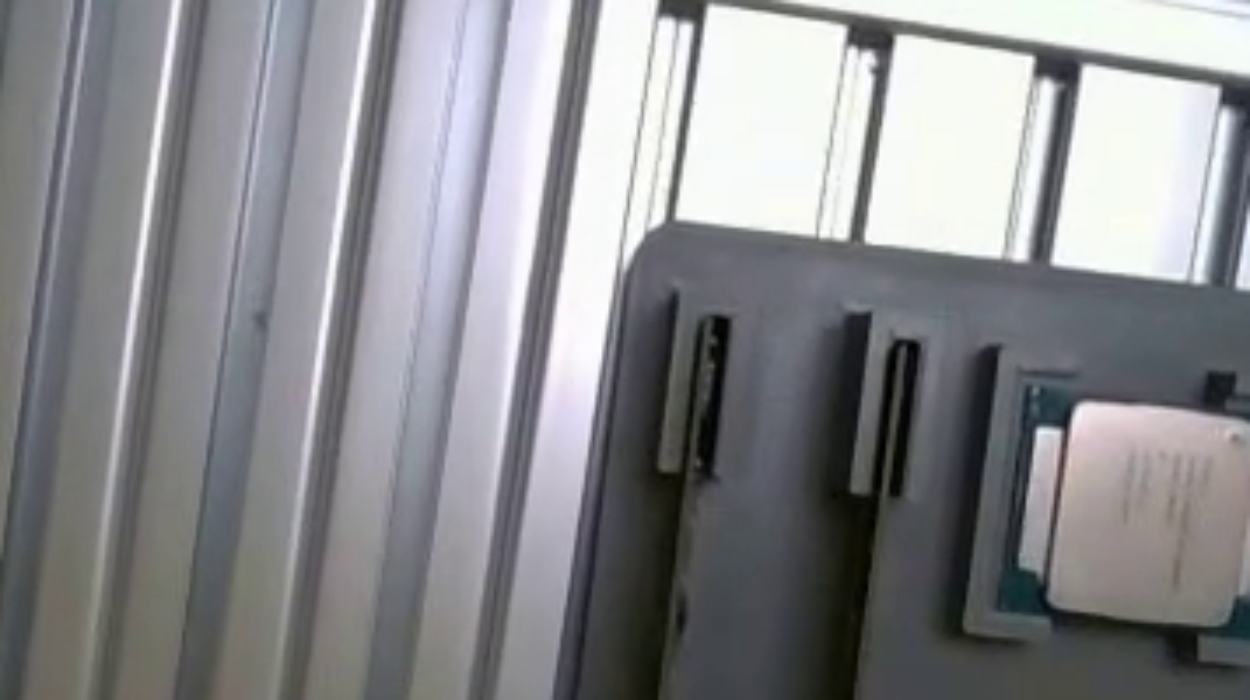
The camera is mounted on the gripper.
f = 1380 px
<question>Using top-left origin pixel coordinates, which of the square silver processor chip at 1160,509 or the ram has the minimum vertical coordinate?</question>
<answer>the square silver processor chip</answer>
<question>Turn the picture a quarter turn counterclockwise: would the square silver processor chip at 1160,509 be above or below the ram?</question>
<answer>above</answer>
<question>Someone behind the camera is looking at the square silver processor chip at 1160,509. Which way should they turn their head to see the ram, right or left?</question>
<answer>left</answer>
